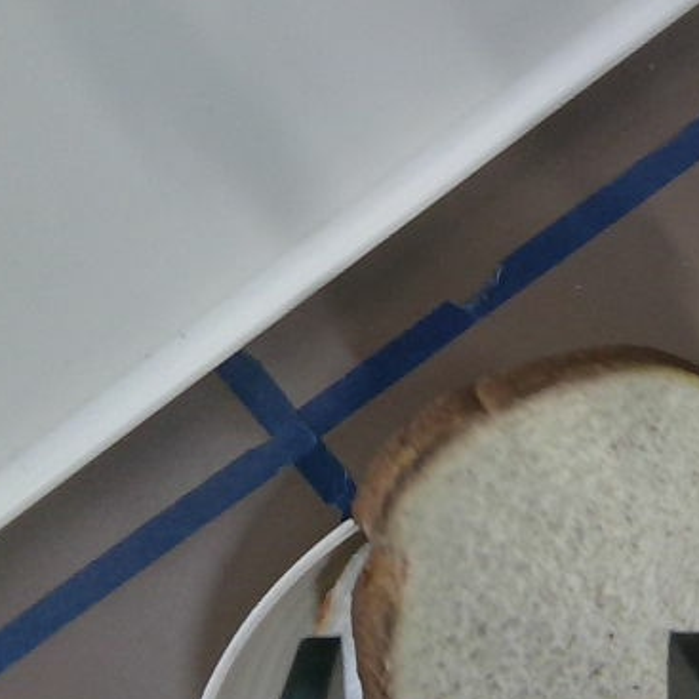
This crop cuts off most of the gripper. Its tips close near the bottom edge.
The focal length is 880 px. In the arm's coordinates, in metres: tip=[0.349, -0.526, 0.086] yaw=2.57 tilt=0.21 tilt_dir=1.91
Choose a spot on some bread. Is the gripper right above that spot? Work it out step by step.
Bread: at (559, 517)
Spot straight below the gripper: (462, 583)
Gap right in the picture ≈ 0.023 m
Gap up in the picture ≈ 0.012 m
Picture right, in the arm's axes = (cos(yaw), sin(yaw)) = (cos(2.57), sin(2.57)) = (-0.841, 0.541)
Picture up, in the arm's axes = (-sin(yaw), cos(yaw)) = (-0.541, -0.841)
Move = gap right × picture right + gap up × picture up = 0.023 × (-0.841, 0.541) + 0.012 × (-0.541, -0.841) = (-0.026, 0.002) m
Target = tip + move = (0.349, -0.526) + (-0.026, 0.002) = (0.323, -0.524) m
Length of the move = √((-0.026)² + 0.002²) = 0.026 m
Lined up (within 0.02 m)? 0.026 ≥ 0.02, so no
